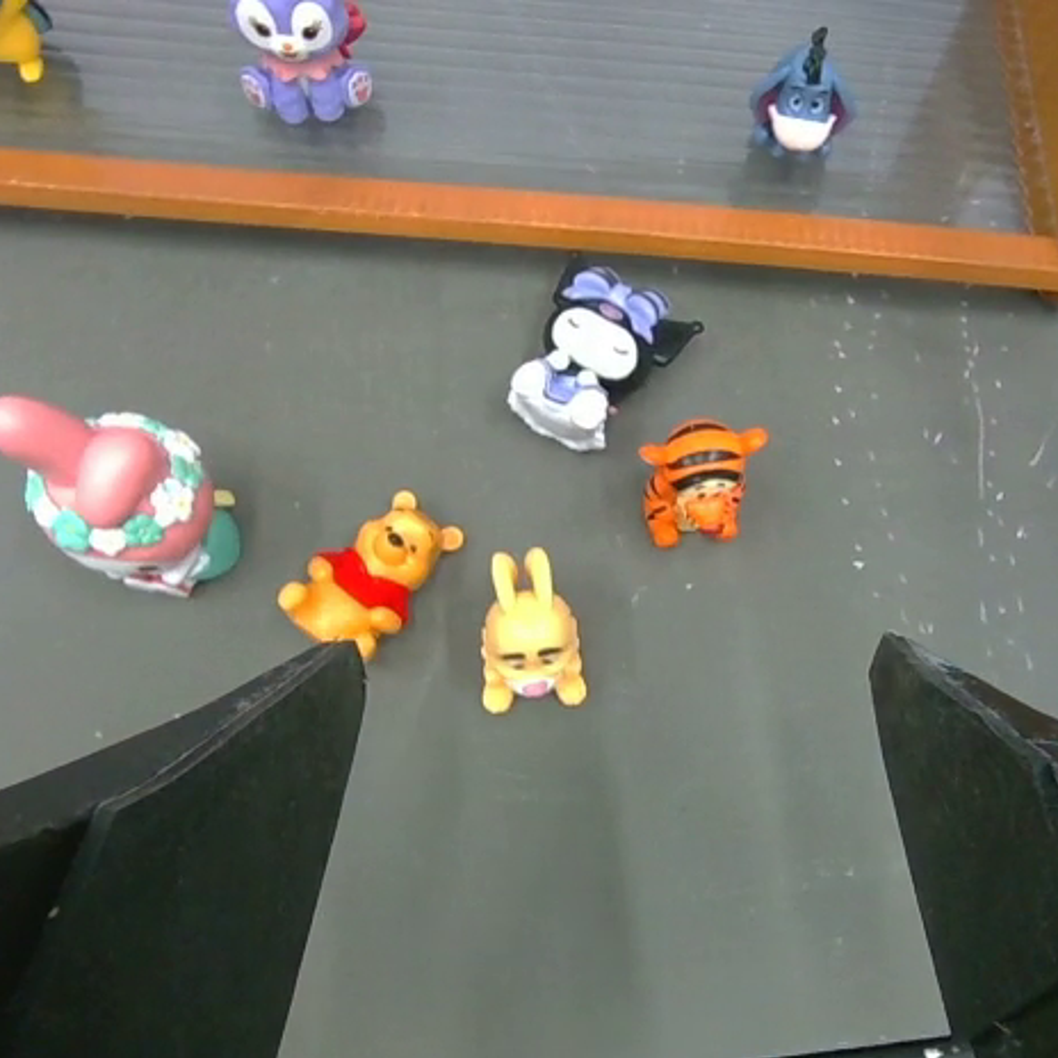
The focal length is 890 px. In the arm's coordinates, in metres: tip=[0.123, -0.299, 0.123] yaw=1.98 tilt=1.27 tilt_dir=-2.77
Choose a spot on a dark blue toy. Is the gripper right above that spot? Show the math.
Dark blue toy: pixel (801, 101)
Where the gripper would land: (576, 770)
Offset right in the image ≈ 0.068 m
Offset up in the image ≈ 0.206 m
Image right, in the arm's axes = (cos(yaw), sin(yaw)) = (cos(1.98), sin(1.98)) = (-0.398, 0.917)
Image up, in the arm's axes = (-sin(yaw), cos(yaw)) = (-0.917, -0.398)
Move = offset right × image right + offset up × image up = 0.068 × (-0.398, 0.917) + 0.206 × (-0.917, -0.398) = (-0.216, -0.020) m
Goal = tip + move = (0.123, -0.299) + (-0.216, -0.020) = (-0.093, -0.319) m
Distance to move = √((-0.216)² + (-0.020)²) = 0.217 m
Lined up (within 0.02 m)? 0.217 ≥ 0.02, so no
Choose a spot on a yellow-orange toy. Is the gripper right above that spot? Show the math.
Yellow-orange toy: pixel (359, 591)
Where the gripper would land: (576, 770)
Offset right in the image ≈ -0.062 m
Offset up in the image ≈ 0.044 m
Image right, in the arm's axes = (cos(yaw), sin(yaw)) = (cos(1.98), sin(1.98)) = (-0.398, 0.917)
Image up, in the arm's axes = (-sin(yaw), cos(yaw)) = (-0.917, -0.398)
Move = offset right × image right + offset up × image up = -0.062 × (-0.398, 0.917) + 0.044 × (-0.917, -0.398) = (-0.016, -0.074) m
Goal = tip + move = (0.123, -0.299) + (-0.016, -0.074) = (0.107, -0.373) m
Distance to move = √((-0.016)² + (-0.074)²) = 0.076 m
Lined up (within 0.02 m)? 0.076 ≥ 0.02, so no
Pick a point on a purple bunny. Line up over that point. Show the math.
Purple bunny: pixel (304, 78)
Where the gripper would land: (576, 770)
Offset right in the image ≈ -0.097 m
Offset up in the image ≈ 0.222 m
Image right, in the arm's axes = (cos(yaw), sin(yaw)) = (cos(1.98), sin(1.98)) = (-0.398, 0.917)
Image up, in the arm's axes = (-sin(yaw), cos(yaw)) = (-0.917, -0.398)
Move = offset right × image right + offset up × image up = -0.097 × (-0.398, 0.917) + 0.222 × (-0.917, -0.398) = (-0.165, -0.177) m
Goal = tip + move = (0.123, -0.299) + (-0.165, -0.177) = (-0.042, -0.476) m
Distance to move = √((-0.165)² + (-0.177)²) = 0.242 m
Already lined up (within 0.02 m)? 0.242 ≥ 0.02, so no
